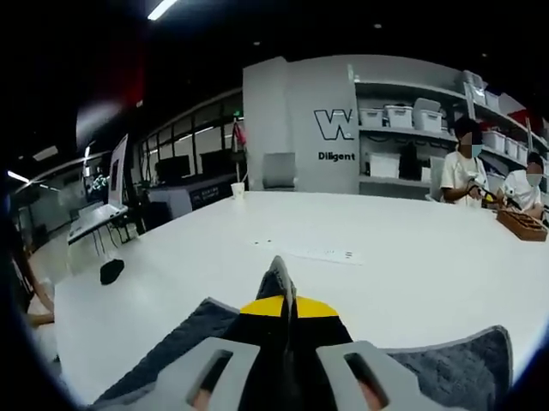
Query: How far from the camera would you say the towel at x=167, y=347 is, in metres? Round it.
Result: 0.15 m.
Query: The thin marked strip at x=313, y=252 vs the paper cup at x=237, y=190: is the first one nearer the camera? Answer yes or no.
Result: Yes.
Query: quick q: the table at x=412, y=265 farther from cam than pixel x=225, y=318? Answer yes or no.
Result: Yes.
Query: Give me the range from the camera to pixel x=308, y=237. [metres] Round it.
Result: 0.47 m.
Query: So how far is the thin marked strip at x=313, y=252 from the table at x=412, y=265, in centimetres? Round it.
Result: 23 cm.
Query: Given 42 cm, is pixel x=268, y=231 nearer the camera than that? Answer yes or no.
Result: No.
